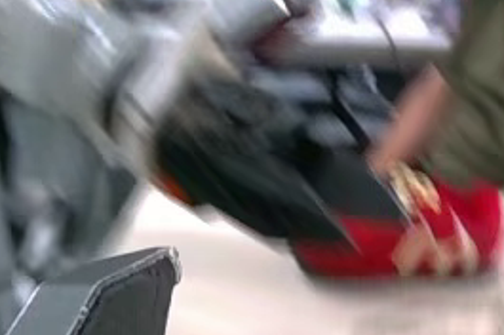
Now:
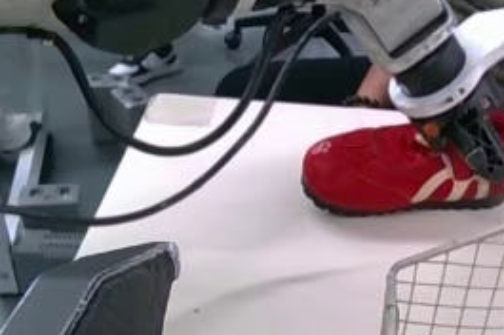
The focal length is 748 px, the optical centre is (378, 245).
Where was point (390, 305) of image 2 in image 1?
out of view
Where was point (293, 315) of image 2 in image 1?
out of view
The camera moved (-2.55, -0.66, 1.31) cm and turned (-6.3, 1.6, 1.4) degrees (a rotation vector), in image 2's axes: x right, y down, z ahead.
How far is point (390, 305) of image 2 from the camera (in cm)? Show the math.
Match in image 1: out of view, so can't triangulate
Depth by eye ≈ 35.7 cm
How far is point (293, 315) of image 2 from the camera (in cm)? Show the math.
Match in image 1: out of view, so can't triangulate
Depth by eye ≈ 48.4 cm
